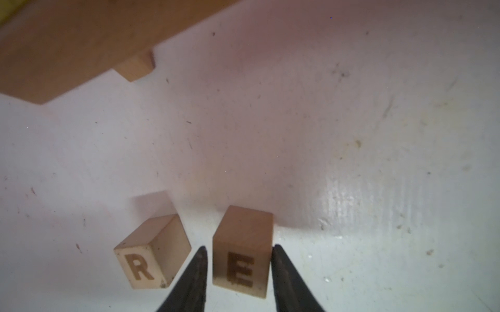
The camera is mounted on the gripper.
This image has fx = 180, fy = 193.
Question: In the wrist cam, what up/down offset separates the end effector's pointing axis from the small light-wood cube near x=242, y=242? Measure in millimeters. Reply in plain English.
Answer: Looking through the wrist camera, the vertical separation between the gripper's forward line and the small light-wood cube near x=242, y=242 is 13mm up.

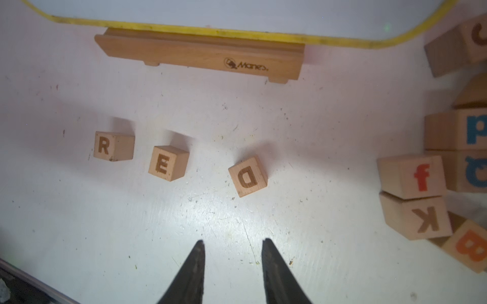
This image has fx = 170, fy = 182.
Question: In the wrist cam, what up/down offset separates the end effector's pointing axis from the light-wood letter block near x=114, y=145? Measure in millimeters. Reply in plain English.
Answer: Looking through the wrist camera, the vertical separation between the gripper's forward line and the light-wood letter block near x=114, y=145 is 4mm up.

